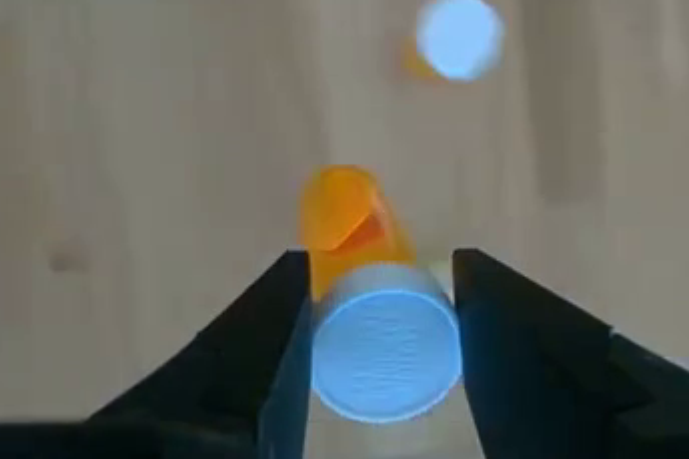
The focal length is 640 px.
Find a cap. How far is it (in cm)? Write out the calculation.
Location: (385, 341)
Opposite edges: (386, 265), (386, 421)
Span in the image = 421 - 265 = 156 px
Actual span ≈ 2.5 cm
Depth = focal length * actual span / span in the image = 640 * 2.5 / 156 = 10.3 cm
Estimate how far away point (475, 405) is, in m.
0.089
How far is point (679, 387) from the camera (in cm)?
6.1
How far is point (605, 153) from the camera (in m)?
0.326
